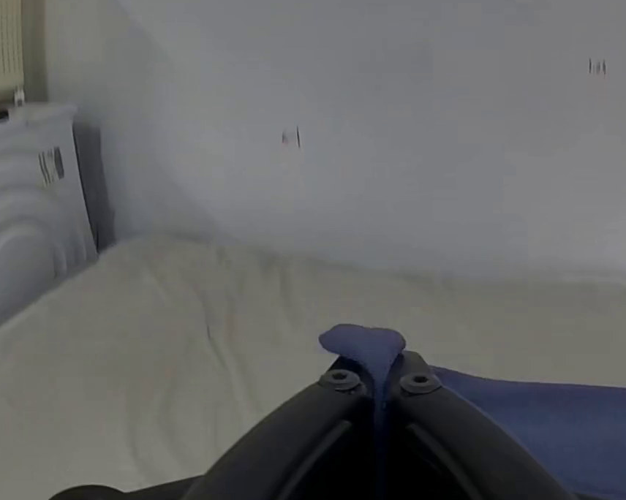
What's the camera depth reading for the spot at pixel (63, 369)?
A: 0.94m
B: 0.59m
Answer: B
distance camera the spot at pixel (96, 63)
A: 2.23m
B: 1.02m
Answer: B
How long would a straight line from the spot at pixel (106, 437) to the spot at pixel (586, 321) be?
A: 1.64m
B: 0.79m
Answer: B
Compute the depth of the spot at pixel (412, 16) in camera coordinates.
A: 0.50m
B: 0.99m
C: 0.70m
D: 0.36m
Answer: C
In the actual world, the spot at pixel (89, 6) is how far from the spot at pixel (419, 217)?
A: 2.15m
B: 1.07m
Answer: B
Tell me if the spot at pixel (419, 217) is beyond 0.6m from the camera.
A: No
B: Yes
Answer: B
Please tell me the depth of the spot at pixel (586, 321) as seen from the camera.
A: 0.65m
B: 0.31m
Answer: A
